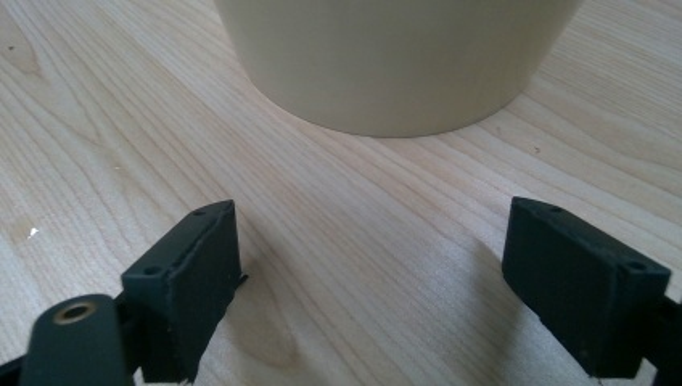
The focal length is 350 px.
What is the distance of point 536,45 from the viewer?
10.6 centimetres

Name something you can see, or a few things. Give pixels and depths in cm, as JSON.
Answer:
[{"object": "beige pot", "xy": [394, 55], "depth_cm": 9.4}]

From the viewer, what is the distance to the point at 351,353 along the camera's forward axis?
0.092 m

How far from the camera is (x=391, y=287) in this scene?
0.100 metres

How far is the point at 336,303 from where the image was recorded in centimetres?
9.8

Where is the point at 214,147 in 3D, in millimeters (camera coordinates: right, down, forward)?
(-45, -16, 124)

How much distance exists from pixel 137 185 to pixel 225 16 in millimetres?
63

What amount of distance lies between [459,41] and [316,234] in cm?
6.7

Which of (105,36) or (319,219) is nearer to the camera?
(319,219)

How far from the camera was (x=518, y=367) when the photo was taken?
0.089 meters

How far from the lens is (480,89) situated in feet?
0.364

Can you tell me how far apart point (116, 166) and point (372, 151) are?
8.9cm

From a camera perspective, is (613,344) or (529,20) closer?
(613,344)

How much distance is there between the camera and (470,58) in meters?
0.097

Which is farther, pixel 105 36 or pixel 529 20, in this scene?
pixel 105 36

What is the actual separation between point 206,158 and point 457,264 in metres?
0.090

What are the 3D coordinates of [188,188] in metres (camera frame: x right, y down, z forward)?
(-0.050, -0.001, 0.116)

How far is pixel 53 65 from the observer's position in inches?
5.75
